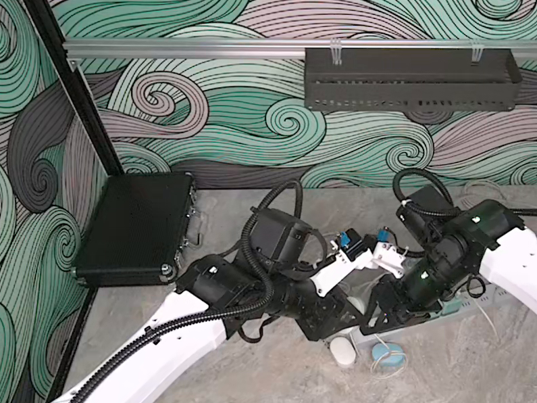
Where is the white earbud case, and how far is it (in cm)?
(342, 351), 93.4 cm
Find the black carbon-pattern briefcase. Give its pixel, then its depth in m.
(137, 227), 1.090 m
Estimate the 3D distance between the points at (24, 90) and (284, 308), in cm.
66.8
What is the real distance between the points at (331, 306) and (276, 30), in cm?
60.8
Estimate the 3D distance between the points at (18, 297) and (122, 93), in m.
0.473
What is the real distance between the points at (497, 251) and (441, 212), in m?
0.117
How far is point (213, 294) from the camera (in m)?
0.511
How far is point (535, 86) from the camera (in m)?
1.048
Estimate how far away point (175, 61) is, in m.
1.014
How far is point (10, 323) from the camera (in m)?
0.847
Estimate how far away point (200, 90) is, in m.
1.068
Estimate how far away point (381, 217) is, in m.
1.186
